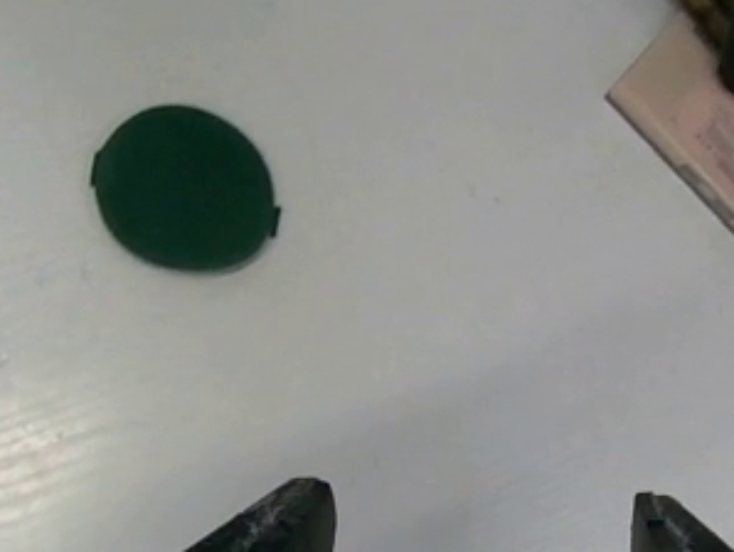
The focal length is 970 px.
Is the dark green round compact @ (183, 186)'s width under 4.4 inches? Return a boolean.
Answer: true
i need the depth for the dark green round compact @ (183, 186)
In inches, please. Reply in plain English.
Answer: Its depth is about 11.5 inches.
